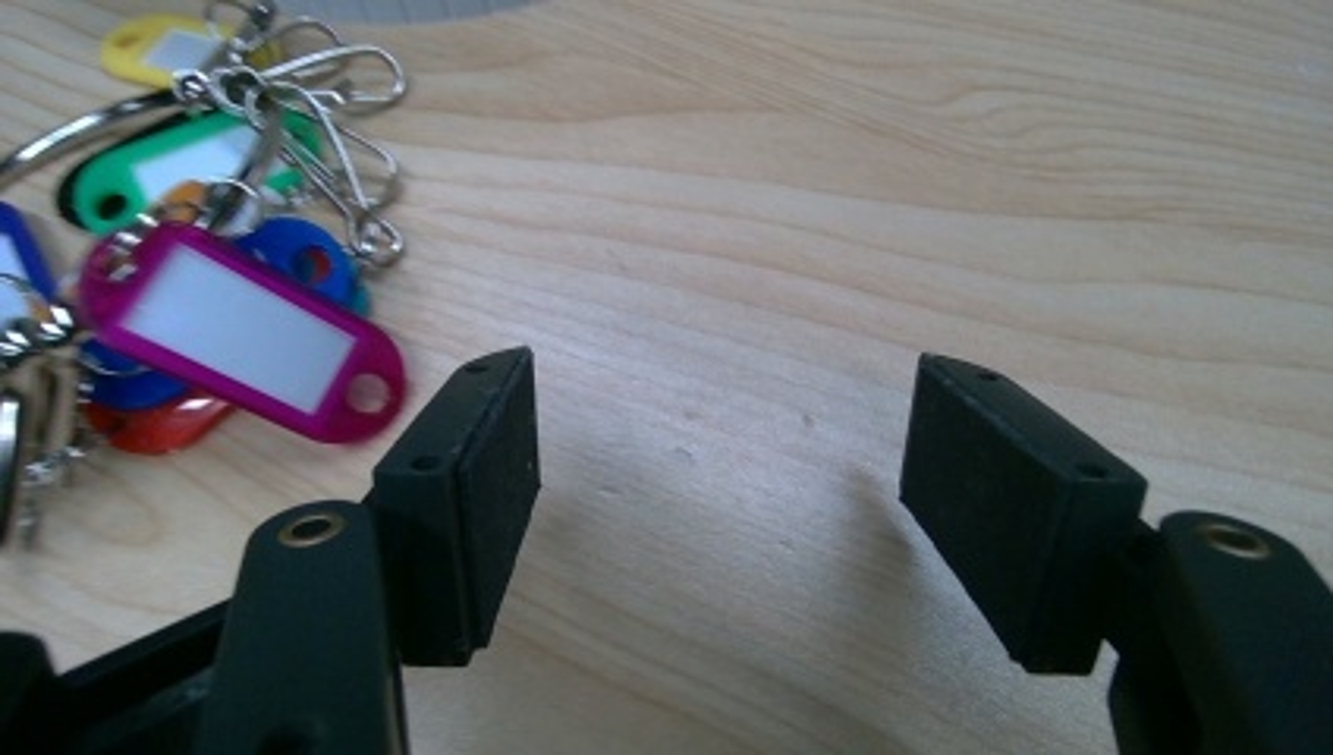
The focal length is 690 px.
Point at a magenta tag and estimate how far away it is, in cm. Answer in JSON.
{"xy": [187, 306], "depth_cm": 10.1}
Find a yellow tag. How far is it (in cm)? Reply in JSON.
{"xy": [158, 42], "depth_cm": 16.8}
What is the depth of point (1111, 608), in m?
0.068
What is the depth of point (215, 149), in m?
0.143
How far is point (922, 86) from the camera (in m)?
0.161
